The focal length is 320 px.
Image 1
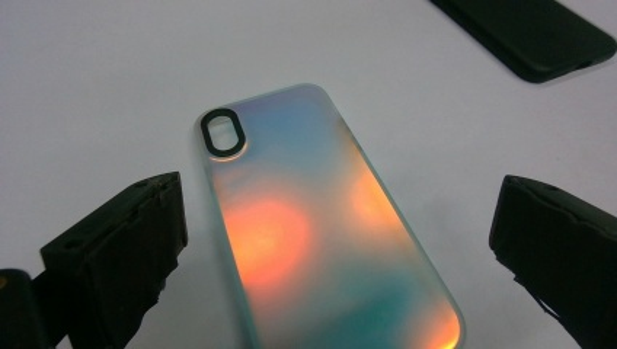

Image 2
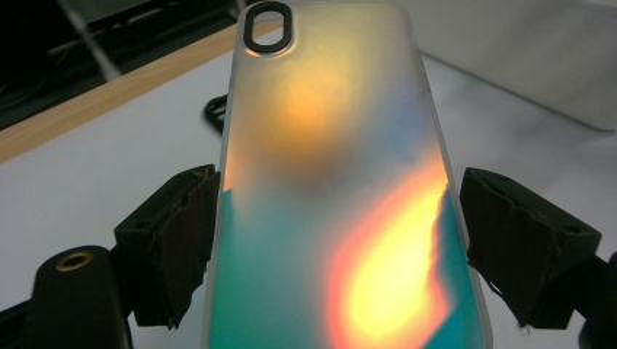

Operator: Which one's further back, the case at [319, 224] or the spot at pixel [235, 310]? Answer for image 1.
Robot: Looks like the case at [319, 224].
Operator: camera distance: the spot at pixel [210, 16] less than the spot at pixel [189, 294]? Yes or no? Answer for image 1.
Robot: no
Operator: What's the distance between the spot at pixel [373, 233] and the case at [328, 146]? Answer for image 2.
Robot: I'd say 2.8 cm.
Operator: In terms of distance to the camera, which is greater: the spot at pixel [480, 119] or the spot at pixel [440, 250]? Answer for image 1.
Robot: Probably the spot at pixel [480, 119].
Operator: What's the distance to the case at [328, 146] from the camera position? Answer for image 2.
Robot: Looks like 9.2 cm.
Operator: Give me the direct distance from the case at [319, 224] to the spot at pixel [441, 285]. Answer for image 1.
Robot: Straight line: 5.6 cm.
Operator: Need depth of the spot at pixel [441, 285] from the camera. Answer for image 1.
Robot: The camera is 12.8 cm from the spot at pixel [441, 285].
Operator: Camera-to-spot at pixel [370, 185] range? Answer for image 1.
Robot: About 15.2 cm.
